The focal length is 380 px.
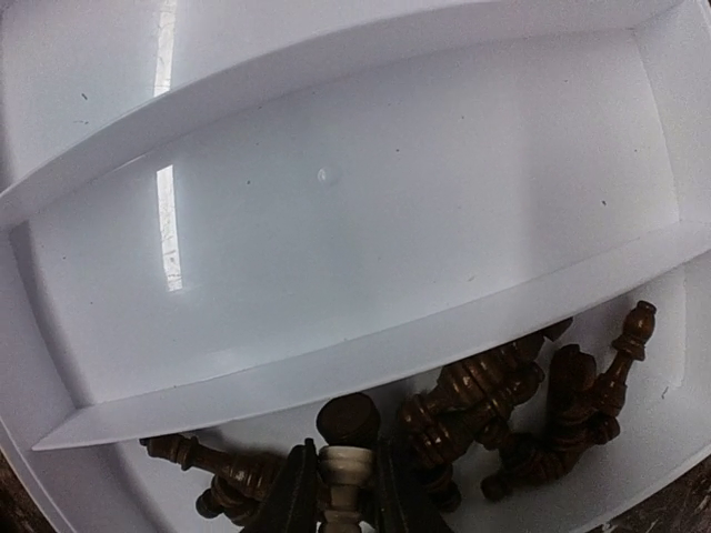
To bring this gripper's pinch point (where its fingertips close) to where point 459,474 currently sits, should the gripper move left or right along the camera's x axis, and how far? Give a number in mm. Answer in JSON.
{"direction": "right", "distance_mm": 42}

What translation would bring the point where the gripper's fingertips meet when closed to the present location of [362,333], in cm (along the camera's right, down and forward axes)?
(0.5, -3.1, 2.3)

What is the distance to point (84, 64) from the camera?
101mm

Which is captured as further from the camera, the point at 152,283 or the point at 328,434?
the point at 152,283

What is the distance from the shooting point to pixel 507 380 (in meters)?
0.106

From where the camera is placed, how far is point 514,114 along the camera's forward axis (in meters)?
0.105

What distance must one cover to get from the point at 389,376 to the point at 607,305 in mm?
87

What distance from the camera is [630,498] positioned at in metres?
0.094

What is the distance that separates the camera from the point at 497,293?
0.373ft

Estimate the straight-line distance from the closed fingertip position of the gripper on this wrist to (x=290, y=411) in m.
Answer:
0.033

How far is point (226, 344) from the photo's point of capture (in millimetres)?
118

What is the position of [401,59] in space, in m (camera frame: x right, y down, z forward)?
(0.017, -0.062, 0.102)

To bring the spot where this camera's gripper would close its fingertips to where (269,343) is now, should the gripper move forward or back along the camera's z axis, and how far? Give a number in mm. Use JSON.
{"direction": "forward", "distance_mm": 24}

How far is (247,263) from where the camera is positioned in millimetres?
113

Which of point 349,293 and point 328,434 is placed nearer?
point 328,434

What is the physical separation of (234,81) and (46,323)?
0.381ft

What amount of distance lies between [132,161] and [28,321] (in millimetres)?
79

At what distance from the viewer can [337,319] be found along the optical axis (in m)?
0.116

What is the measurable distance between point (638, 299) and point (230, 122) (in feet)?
0.513

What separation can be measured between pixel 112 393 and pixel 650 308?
7.92 inches

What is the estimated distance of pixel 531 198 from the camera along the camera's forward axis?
4.31 inches

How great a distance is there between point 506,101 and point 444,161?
0.029 meters

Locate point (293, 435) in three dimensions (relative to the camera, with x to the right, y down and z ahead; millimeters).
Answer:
(-18, 58, 122)

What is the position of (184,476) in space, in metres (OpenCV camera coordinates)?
(-0.064, 0.084, 0.127)
